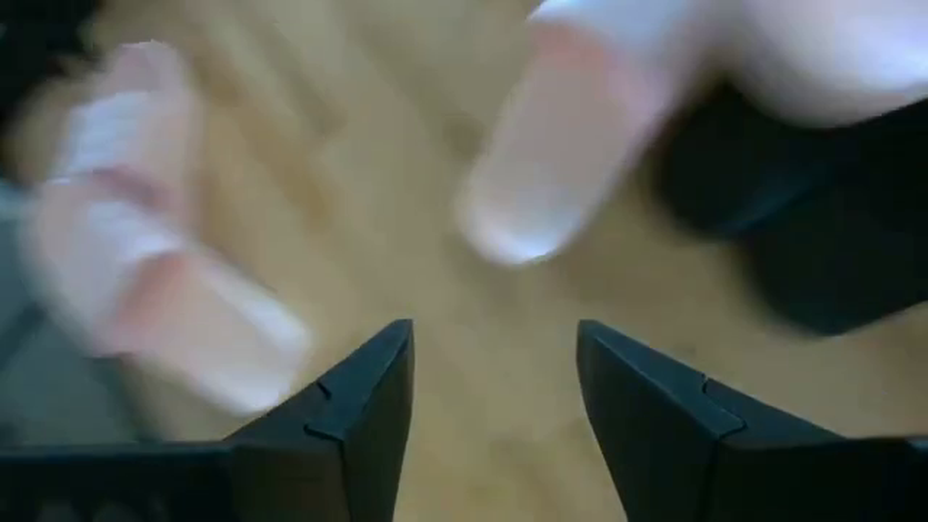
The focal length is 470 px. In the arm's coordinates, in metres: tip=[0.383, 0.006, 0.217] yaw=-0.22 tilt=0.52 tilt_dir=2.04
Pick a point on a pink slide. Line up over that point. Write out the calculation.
Pink slide: pixel (160, 305)
Where the gripper would land: (593, 302)
Error right in the picture ≈ -0.311 m
Error up in the picture ≈ -0.007 m
Picture right, in the arm's axes = (cos(yaw), sin(yaw)) = (cos(-0.22), sin(-0.22)) = (0.976, -0.218)
Picture up, in the arm's axes = (-sin(yaw), cos(yaw)) = (0.218, 0.976)
Move = error right × picture right + error up × picture up = -0.311 × (0.976, -0.218) + (-0.007) × (0.218, 0.976) = (-0.305, 0.061) m
Target = tip + move = (0.383, 0.006) + (-0.305, 0.061) = (0.078, 0.067) m
Distance to move = √((-0.305)² + 0.061²) = 0.311 m
Lined up before moving (within 0.02 m)? 0.311 ≥ 0.02, so no
